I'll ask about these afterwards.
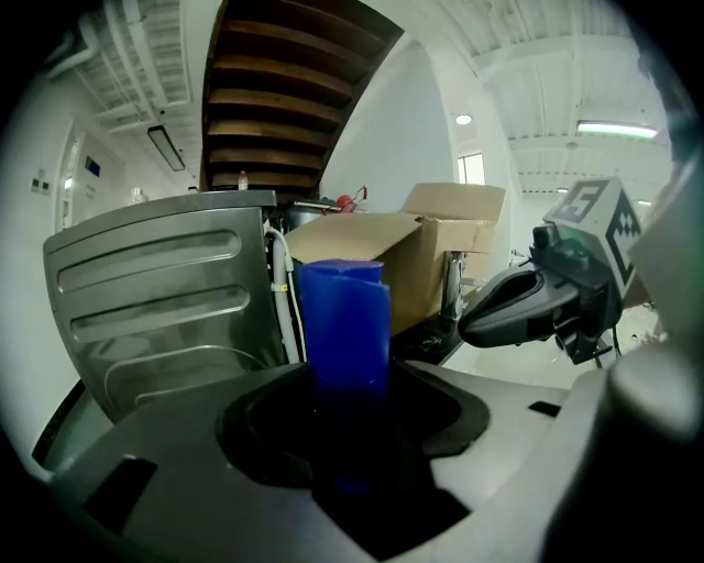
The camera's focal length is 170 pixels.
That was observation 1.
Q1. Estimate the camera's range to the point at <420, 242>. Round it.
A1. 36 centimetres

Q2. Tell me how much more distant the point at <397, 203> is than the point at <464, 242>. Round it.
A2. 79 centimetres

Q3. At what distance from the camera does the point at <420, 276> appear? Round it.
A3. 39 centimetres

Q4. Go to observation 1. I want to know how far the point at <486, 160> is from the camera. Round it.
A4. 112 centimetres

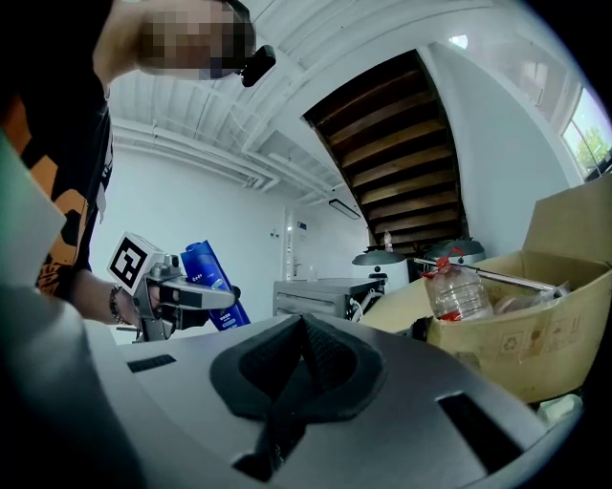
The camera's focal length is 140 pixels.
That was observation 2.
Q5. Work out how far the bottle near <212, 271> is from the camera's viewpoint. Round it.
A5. 19 centimetres

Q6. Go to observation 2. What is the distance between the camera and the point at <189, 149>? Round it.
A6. 130 centimetres

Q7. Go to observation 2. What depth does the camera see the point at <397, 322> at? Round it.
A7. 31 centimetres

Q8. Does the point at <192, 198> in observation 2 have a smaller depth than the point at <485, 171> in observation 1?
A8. no

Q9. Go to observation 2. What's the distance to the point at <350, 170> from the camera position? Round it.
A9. 163 centimetres

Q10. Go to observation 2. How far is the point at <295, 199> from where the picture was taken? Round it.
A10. 293 centimetres

